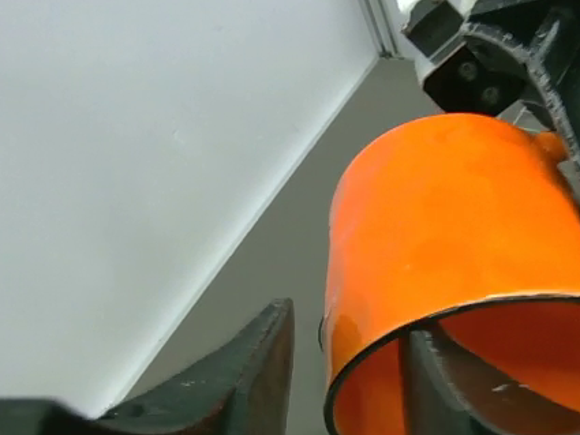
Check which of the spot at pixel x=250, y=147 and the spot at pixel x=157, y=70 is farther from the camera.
the spot at pixel x=250, y=147
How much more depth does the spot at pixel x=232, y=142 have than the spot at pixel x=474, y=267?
approx. 26.4in
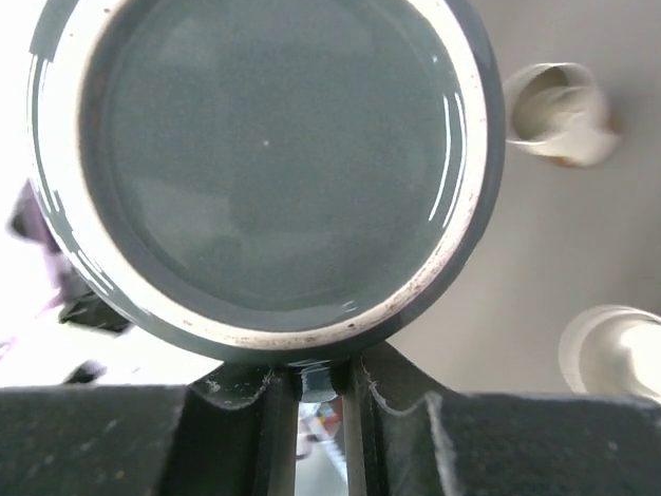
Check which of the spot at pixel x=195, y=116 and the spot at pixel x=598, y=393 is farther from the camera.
the spot at pixel x=598, y=393
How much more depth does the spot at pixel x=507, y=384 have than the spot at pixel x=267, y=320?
approx. 13.8in
